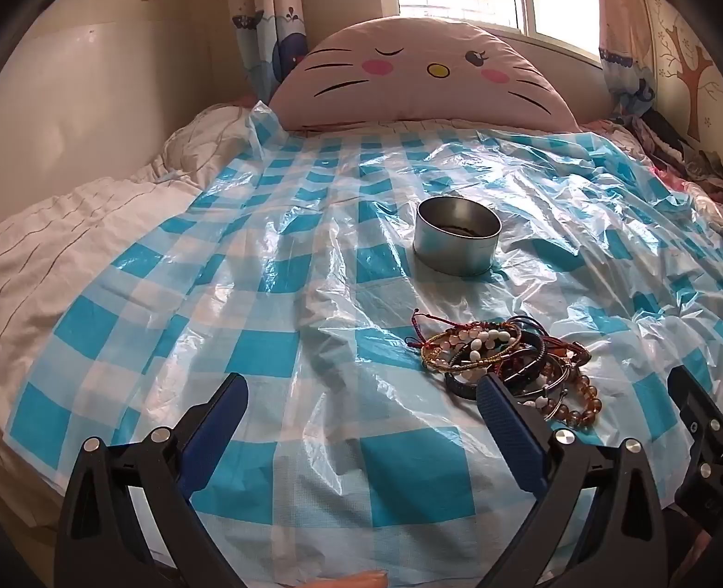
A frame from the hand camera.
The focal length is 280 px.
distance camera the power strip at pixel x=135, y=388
can't see any power strip
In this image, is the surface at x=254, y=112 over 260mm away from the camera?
yes
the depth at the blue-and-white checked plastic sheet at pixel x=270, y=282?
approx. 307mm
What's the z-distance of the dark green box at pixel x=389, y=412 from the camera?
can't see any dark green box
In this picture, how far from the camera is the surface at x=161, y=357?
approx. 200mm
